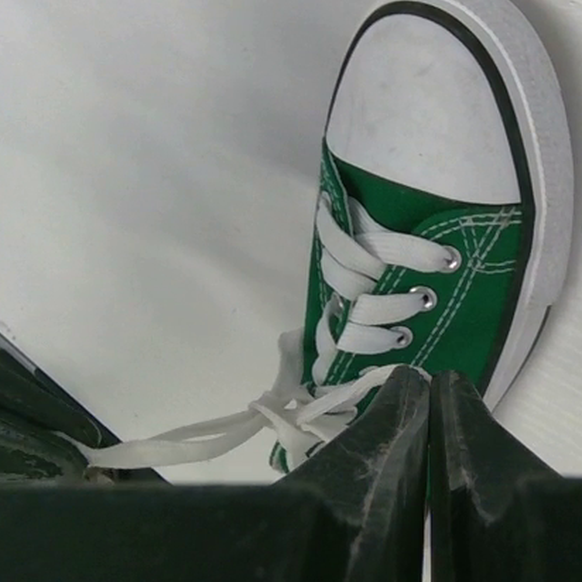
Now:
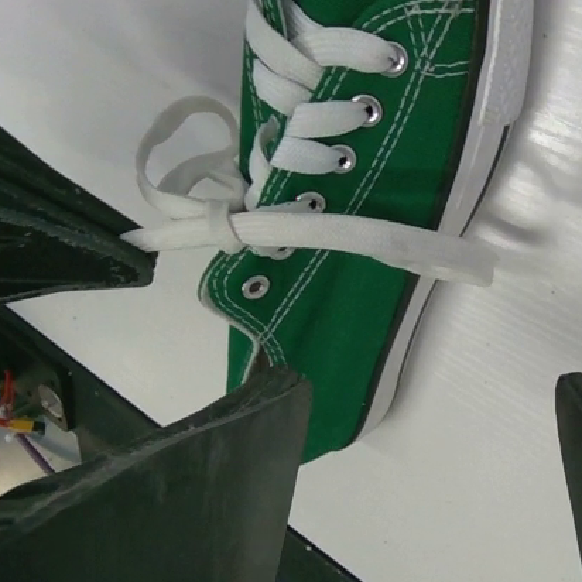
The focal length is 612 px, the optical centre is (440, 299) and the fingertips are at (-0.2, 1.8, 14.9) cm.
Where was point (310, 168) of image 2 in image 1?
[373, 349]
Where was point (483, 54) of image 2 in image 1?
[529, 254]
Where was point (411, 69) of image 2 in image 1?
[464, 267]
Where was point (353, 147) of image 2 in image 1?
[411, 328]
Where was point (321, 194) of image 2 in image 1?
[382, 366]
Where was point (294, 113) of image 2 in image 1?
[357, 302]
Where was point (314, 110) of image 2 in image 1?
[376, 301]
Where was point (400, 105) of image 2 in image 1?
[453, 294]
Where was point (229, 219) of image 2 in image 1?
[291, 417]
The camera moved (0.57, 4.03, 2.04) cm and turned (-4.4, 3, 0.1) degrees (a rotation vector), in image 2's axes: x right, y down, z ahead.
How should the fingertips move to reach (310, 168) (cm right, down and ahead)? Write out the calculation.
Same point in image 1: (373, 349)
Lens distortion: small
Corrected for the turn = (373, 349) rotated by (4.4, -3, -0.1) degrees = (341, 302)
Disparity in y = 302 - 168 = 134 px
Pixels from centre = 302 - 299 = 3 px
Depth = (focal length * move down - pixels from centre * move ahead) / disparity = (612 * 4.03 - 3 * 2.04) / 134 = (2466.36 - 6.12) / 134 = 2460.24 / 134 = 18.4 cm
Right of the camera = (x - centre x) * depth / focal length = (310 - 440) * 18.4 / 612 = -3.9 cm
Down from the camera = (y - centre y) * depth / focal length = (168 - 299) * 18.4 / 612 = -3.9 cm
From the fingertips = (right, down, depth) - fingertips = (-3.9, -3.9, 18.4) - (-0.2, 1.8, 14.9) = (-3.7, -5.7, 3.5) cm
Between the fingers? no
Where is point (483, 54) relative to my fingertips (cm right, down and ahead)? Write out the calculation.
Same point in image 1: (529, 254)
Lens distortion: small
Corrected for the turn = (529, 254) rotated by (4.4, -3, -0.1) degrees = (497, 207)
Disparity in y = 207 - 54 = 153 px
Pixels from centre = 207 - 299 = -92 px
Depth = (focal length * move down - pixels from centre * move ahead) / disparity = (612 * 4.03 - (-92) * 2.04) / 153 = (2466.36 - (-187.68)) / 153 = 2654.04 / 153 = 17.3 cm
Right of the camera = (x - centre x) * depth / focal length = (483 - 440) * 17.3 / 612 = 1.2 cm
Down from the camera = (y - centre y) * depth / focal length = (54 - 299) * 17.3 / 612 = -6.9 cm
From the fingertips = (right, down, depth) - fingertips = (1.2, -6.9, 17.3) - (-0.2, 1.8, 14.9) = (1.4, -8.7, 2.4) cm
Between the fingers? no
